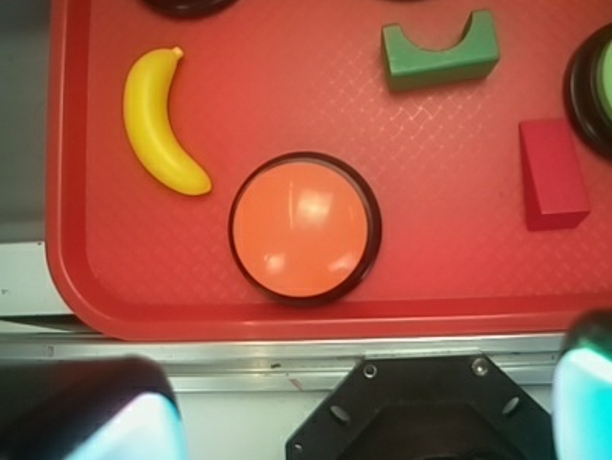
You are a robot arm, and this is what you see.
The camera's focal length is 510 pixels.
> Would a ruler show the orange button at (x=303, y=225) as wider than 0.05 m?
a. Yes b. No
a
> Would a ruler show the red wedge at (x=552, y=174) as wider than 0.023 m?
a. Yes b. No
a
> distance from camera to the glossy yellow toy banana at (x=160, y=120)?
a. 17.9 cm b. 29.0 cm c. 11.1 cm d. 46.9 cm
b
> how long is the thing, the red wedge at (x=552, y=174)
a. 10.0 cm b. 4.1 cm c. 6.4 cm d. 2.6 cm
c
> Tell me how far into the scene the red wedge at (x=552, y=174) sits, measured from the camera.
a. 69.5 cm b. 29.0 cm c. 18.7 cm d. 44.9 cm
b
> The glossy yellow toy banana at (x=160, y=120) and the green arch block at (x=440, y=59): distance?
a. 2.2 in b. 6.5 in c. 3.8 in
b
